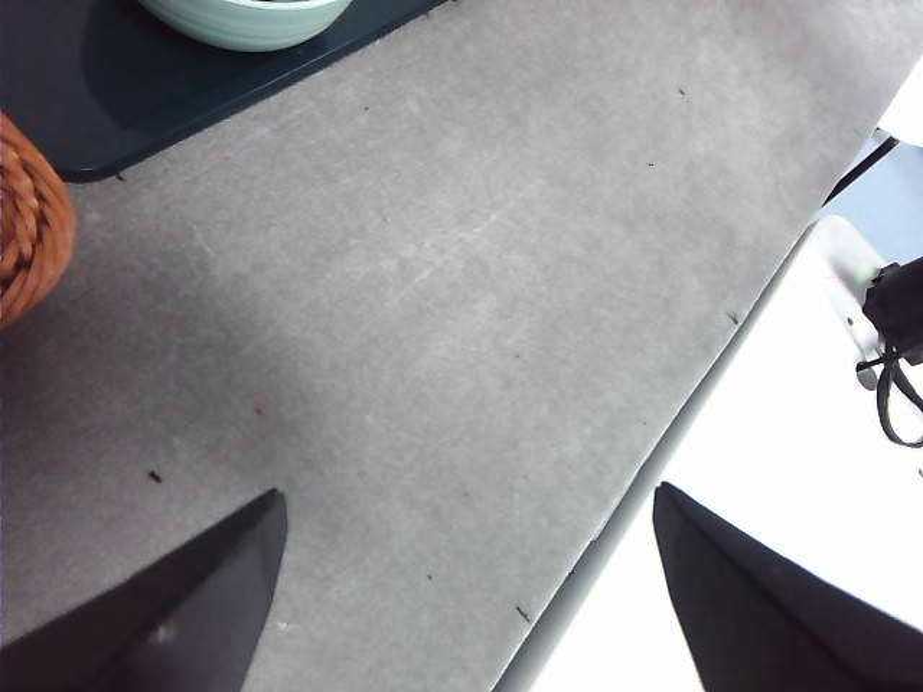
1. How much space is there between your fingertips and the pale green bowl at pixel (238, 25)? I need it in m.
0.23
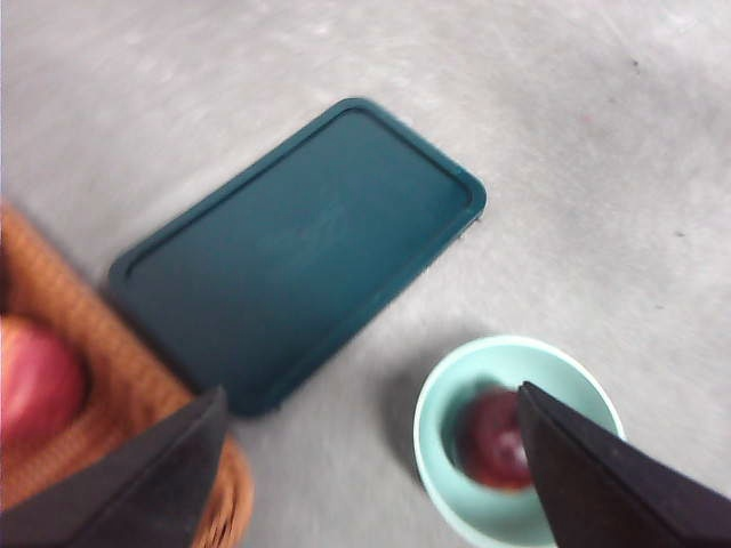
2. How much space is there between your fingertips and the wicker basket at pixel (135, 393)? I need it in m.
0.22
